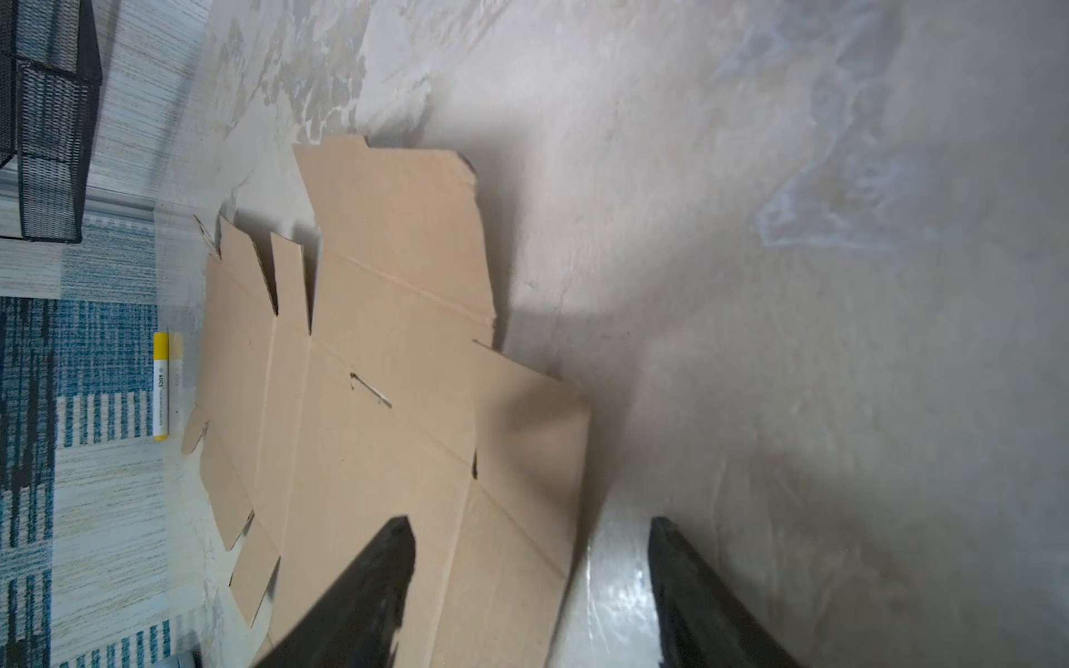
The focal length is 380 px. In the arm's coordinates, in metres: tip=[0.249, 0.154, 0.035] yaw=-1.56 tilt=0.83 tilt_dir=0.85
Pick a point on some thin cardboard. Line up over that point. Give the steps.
Thin cardboard: pixel (347, 413)
Spot straight below the gripper: (580, 513)
Gap right in the picture ≈ -0.139 m
Gap up in the picture ≈ 0.014 m
Picture right, in the arm's axes = (cos(yaw), sin(yaw)) = (cos(-1.56), sin(-1.56)) = (0.011, -1.000)
Picture up, in the arm's axes = (-sin(yaw), cos(yaw)) = (1.000, 0.011)
Move = gap right × picture right + gap up × picture up = -0.139 × (0.011, -1.000) + 0.014 × (1.000, 0.011) = (0.012, 0.139) m
New position = tip + move = (0.249, 0.154) + (0.012, 0.139) = (0.261, 0.293) m
Length of the move = √(0.012² + 0.139²) = 0.140 m
Already lined up (within 0.02 m)? 0.140 ≥ 0.02, so no
